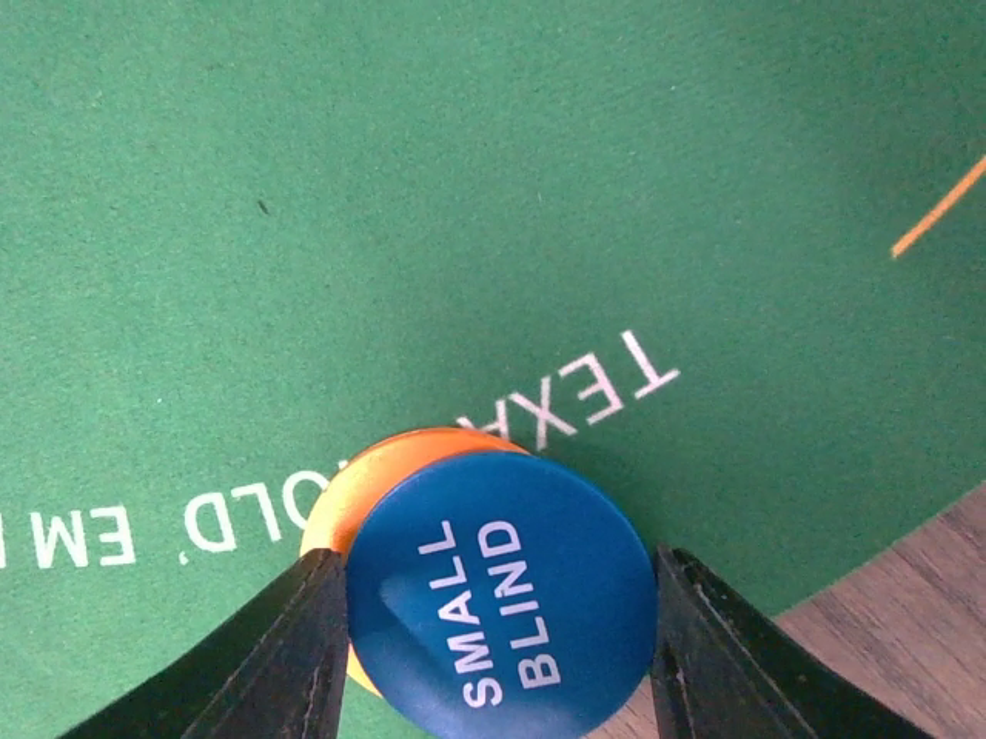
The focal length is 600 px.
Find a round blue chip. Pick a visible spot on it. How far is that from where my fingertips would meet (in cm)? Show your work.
Where the fingertips would meet: pixel (500, 586), depth ≈ 9.5 cm
Round blue chip: pixel (501, 585), depth ≈ 8.9 cm
Forward = object depth − fingertip depth = 8.9 − 9.5 = -0.6 cm
Right of the fingertips ≈ 0.0 cm
Down from the fingertips ≈ -0.2 cm
Total distance = √(forward² + right² + down²) = √((-0.6)² + 0.0² + (-0.2)²) = 0.6 cm
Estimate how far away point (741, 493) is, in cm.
9.6
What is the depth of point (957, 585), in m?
0.10
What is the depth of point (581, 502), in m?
0.09
